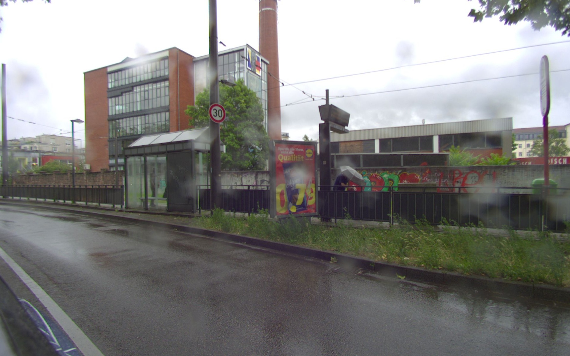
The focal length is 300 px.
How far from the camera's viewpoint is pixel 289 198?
7258 millimetres

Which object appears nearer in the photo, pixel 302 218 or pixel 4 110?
pixel 302 218

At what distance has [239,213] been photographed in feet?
29.1

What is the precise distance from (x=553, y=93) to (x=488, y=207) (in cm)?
240

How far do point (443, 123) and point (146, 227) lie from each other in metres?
20.2

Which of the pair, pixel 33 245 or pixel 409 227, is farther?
pixel 33 245

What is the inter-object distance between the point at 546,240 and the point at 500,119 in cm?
1834

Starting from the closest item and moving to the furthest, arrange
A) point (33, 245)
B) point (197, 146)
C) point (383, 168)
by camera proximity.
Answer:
point (33, 245), point (197, 146), point (383, 168)

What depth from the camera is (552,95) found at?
18.4 ft

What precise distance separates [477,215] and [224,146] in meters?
8.79

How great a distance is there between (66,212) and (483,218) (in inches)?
679

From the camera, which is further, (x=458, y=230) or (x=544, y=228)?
(x=544, y=228)

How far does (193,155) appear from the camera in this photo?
34.6 ft

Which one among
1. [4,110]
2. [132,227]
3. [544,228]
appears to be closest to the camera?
[544,228]

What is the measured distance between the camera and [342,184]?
8612 mm

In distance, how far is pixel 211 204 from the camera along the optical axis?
9.94 meters

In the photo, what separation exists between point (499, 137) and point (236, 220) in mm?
22411

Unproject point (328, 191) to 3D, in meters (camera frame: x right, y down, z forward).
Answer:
(1.29, 0.38, 7.92)

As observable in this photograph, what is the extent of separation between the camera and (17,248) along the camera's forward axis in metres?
6.78

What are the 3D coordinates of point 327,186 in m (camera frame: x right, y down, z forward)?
(1.26, 0.24, 8.01)

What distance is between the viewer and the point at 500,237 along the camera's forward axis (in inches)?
225

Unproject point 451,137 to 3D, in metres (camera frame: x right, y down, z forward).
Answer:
(11.95, -2.69, 20.78)

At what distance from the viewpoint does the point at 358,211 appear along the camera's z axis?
24.7ft
